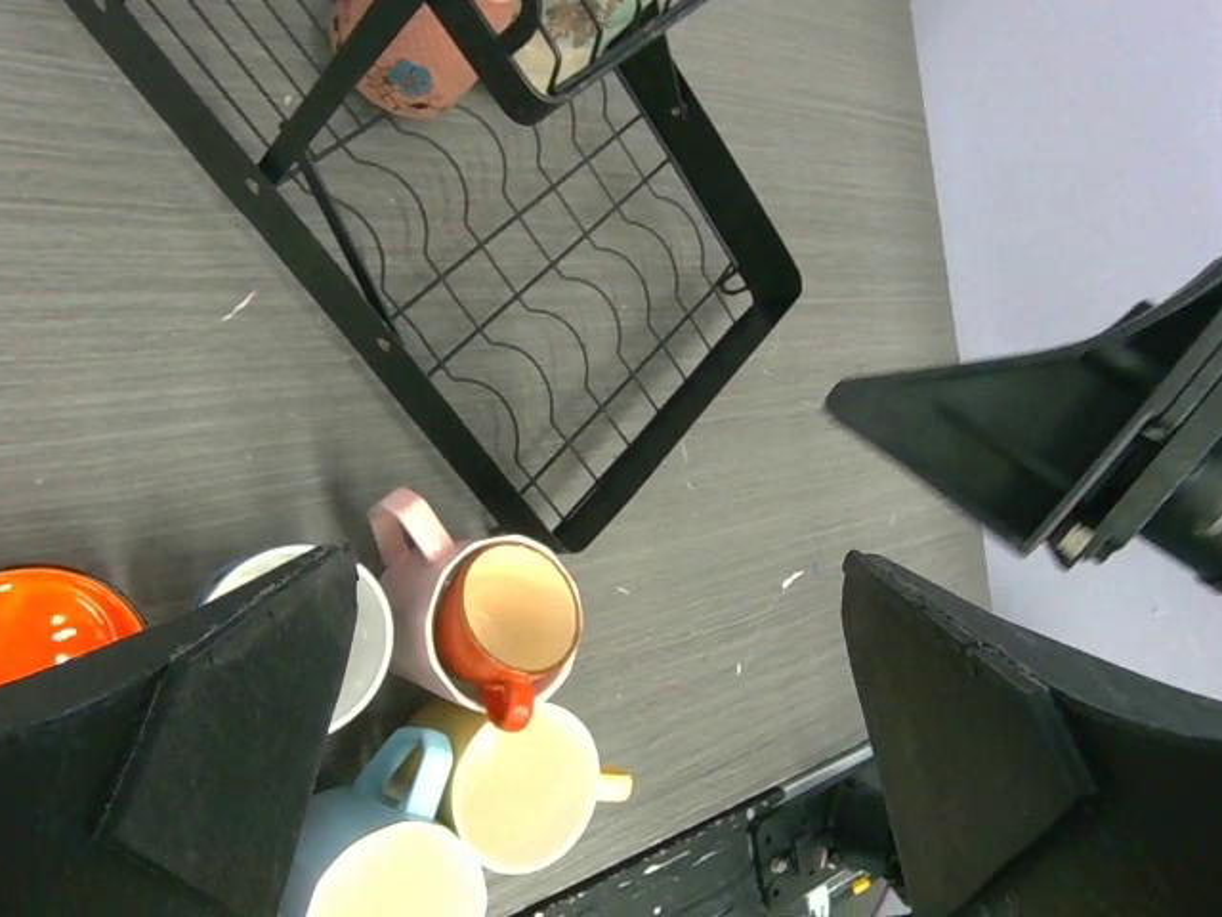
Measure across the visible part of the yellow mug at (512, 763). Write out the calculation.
True span ~ 7.7 cm
Endpoints: (447, 823), (568, 713)
Span in pixels = sqrt((568 - 447)**2 + (823 - 713)**2) = 164 px
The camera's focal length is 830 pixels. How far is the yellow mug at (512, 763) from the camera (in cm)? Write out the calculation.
Depth = focal length * true span / span in pixels = 830 * 7.7 / 164 = 39.0 cm
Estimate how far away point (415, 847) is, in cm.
35.7
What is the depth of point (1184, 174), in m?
0.686
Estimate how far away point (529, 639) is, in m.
0.375
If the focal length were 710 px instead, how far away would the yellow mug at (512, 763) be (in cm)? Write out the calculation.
Depth = focal length * true span / span in pixels = 710 * 7.7 / 164 = 33.3 cm
